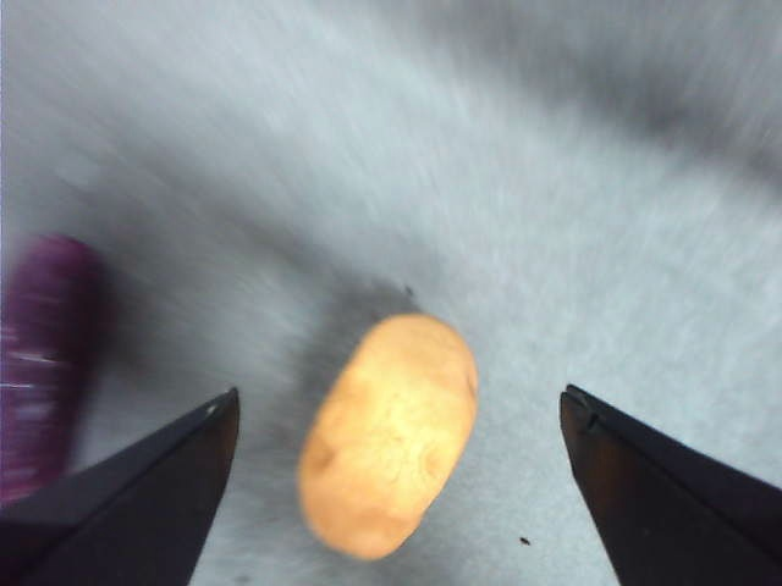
How wide do my fingers need to spread to hold the potato, in mm? 53
Longest side of the potato — how long, in mm? 91
Quick one: depth of the purple eggplant, in mm? 226
Please report the distance between the lens and the potato. Measure in mm. 195
